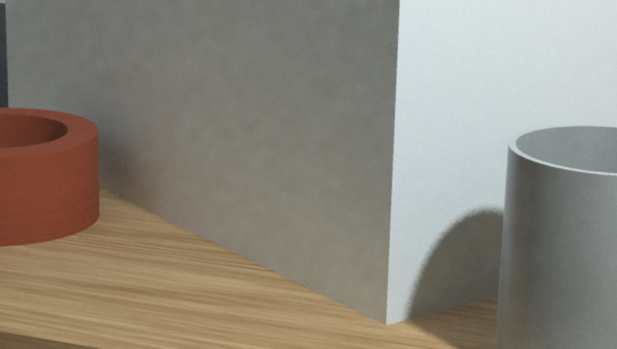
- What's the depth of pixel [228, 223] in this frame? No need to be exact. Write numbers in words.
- seventy-six centimetres
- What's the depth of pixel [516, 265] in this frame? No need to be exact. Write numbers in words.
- sixty-one centimetres
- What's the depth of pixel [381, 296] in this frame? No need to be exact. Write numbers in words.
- sixty-seven centimetres
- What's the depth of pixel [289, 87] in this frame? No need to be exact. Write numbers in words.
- seventy centimetres
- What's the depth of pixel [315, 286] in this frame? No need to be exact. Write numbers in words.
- seventy-one centimetres
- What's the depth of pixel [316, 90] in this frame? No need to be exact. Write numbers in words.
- sixty-nine centimetres
